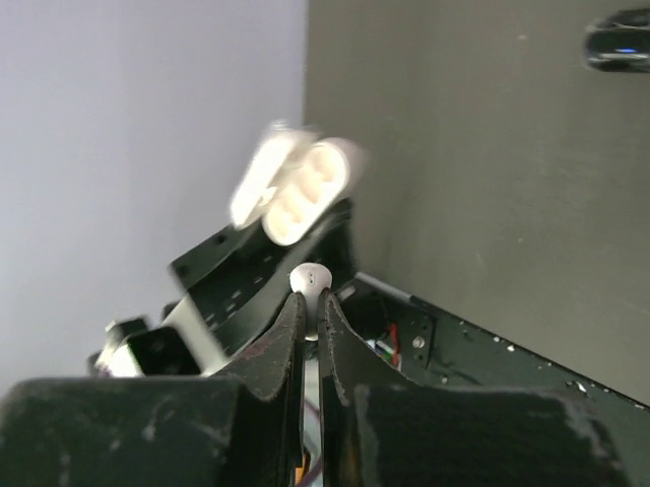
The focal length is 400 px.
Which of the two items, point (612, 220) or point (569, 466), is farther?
point (612, 220)

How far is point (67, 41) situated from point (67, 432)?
0.678 m

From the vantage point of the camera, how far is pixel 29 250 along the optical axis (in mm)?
578

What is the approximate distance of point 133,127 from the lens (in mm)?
609

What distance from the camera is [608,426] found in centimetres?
32.3

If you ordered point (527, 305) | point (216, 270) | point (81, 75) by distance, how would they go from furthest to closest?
point (81, 75) → point (527, 305) → point (216, 270)

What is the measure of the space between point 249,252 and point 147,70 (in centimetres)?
49.2

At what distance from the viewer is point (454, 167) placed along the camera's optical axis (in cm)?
43.5

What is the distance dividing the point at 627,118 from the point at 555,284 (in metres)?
0.144

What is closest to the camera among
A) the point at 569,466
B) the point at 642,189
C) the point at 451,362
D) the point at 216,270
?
the point at 569,466

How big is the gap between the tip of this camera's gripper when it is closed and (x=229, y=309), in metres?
0.119

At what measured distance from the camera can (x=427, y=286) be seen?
0.486 m

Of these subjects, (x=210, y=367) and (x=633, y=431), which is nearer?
(x=210, y=367)

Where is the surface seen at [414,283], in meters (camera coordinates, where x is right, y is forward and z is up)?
(0.114, 0.505, -0.047)

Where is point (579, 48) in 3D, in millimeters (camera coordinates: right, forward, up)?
(206, 318, 161)

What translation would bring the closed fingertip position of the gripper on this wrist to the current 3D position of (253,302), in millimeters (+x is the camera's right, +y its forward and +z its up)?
(-38, 86, -13)

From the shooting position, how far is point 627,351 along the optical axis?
31.0cm

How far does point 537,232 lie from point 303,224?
264mm

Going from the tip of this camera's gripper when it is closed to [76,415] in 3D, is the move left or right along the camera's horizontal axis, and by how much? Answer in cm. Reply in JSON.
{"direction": "left", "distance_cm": 1.7}

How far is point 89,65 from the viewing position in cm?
56.1

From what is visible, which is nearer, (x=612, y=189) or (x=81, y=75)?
(x=612, y=189)

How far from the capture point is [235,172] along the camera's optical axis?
71.1cm

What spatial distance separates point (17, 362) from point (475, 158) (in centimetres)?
71.6

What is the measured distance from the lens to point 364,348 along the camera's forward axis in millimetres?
93

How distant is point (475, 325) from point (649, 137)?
231 millimetres

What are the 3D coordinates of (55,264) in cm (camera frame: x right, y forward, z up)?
(-41.1, 60.0, -2.7)

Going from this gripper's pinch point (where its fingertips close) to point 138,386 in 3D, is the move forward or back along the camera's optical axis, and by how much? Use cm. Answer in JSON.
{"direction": "back", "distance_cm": 11.5}
